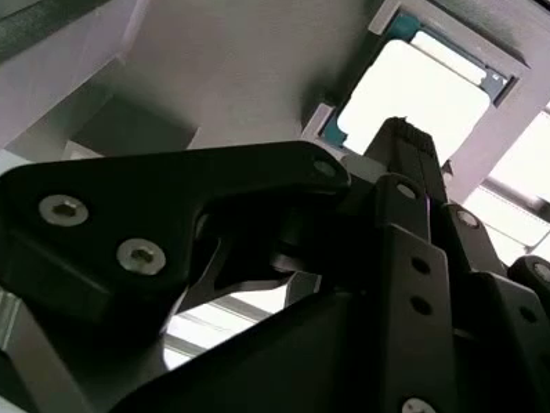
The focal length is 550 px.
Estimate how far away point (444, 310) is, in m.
0.09
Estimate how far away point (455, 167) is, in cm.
21.8
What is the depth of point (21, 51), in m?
0.11
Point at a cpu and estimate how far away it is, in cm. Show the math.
Pixel: (420, 90)
Edge pixels: (358, 83), (459, 146)
Span in the image = sqrt((459 - 358)**2 + (146 - 83)**2) = 119 px
Actual span ~ 4.3 cm
Depth = focal length * actual span / span in the image = 550 * 4.3 / 119 = 19.9 cm
